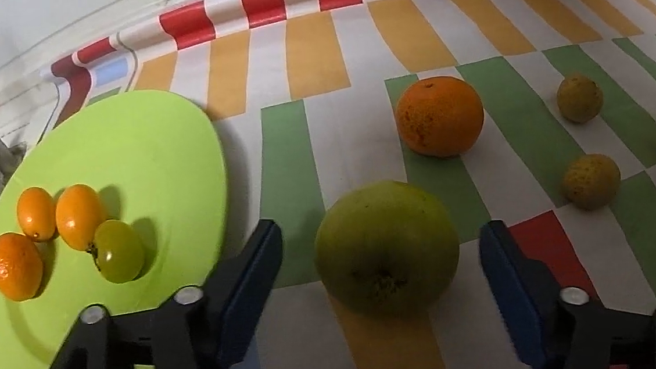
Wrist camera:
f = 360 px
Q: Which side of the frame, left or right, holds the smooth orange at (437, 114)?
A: Right.
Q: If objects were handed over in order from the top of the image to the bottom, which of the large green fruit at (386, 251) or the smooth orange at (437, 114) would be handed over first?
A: The smooth orange.
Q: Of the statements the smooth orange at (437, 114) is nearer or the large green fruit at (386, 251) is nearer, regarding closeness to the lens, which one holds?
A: The large green fruit is nearer.
